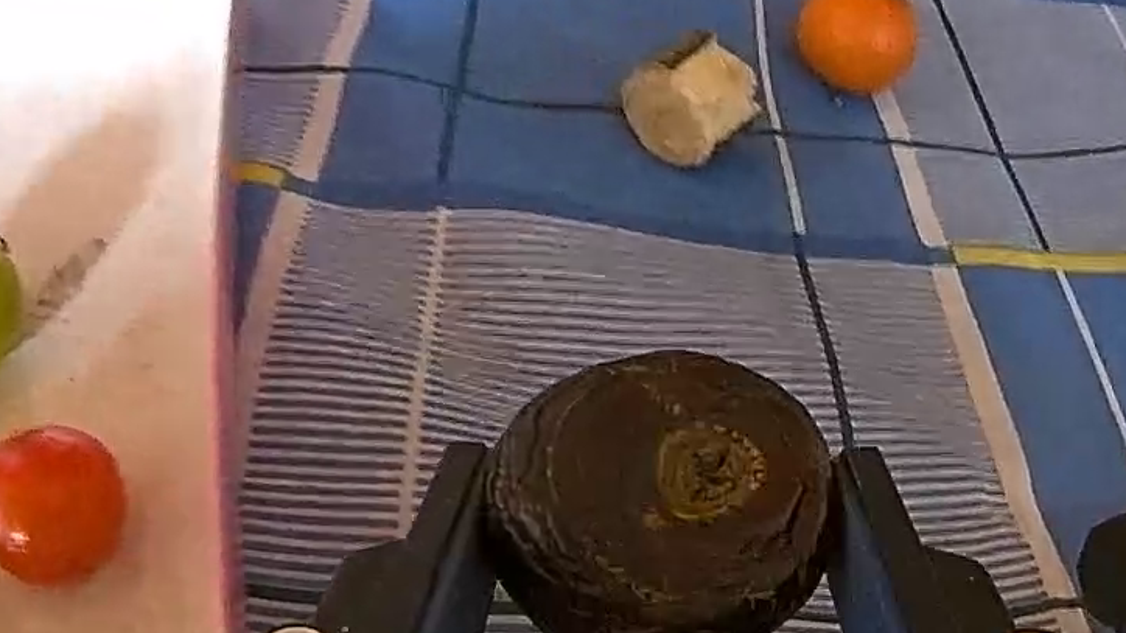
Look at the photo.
Suppose an object were set at the exact midpoint of the red tomato @ (x=50, y=504) and the beige chunk. Would it show up right of the red tomato @ (x=50, y=504) in the image? Yes.
If the pink tray @ (x=109, y=53) were pushed to the right in the image, would it end up nearer the photo's centre? Yes.
With +z pointing forward from the camera, does the beige chunk have the lesser z coordinate compared with the dark round beetroot? No.
Looking at this photo, which side of the red tomato @ (x=50, y=504) holds the beige chunk, left or right? Right.
